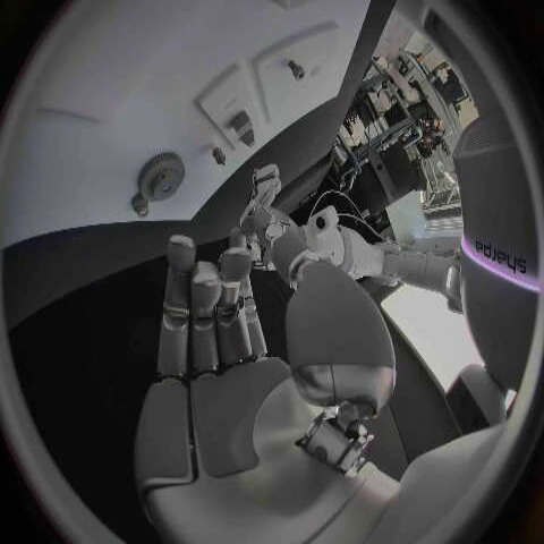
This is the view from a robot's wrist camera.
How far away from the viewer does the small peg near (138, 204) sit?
approx. 14.5 centimetres
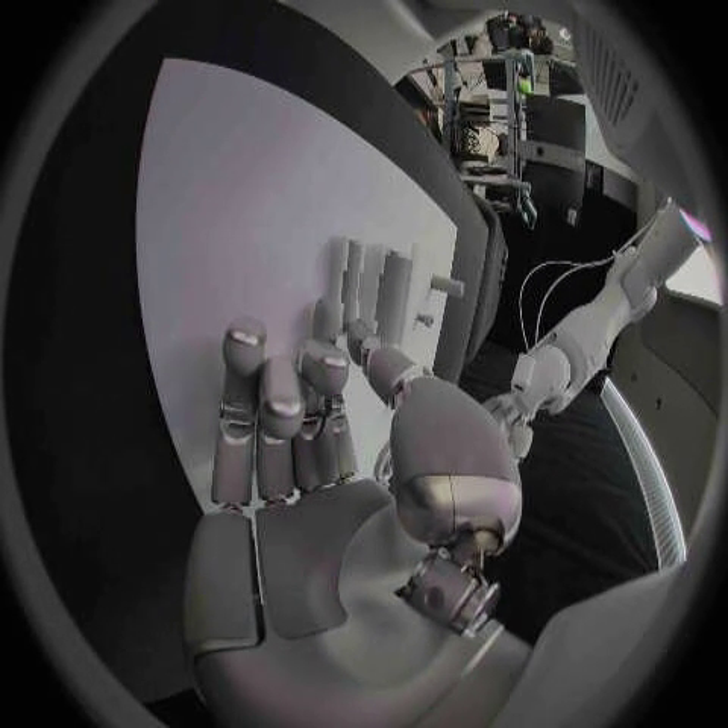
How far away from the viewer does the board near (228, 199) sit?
approx. 7.6 centimetres
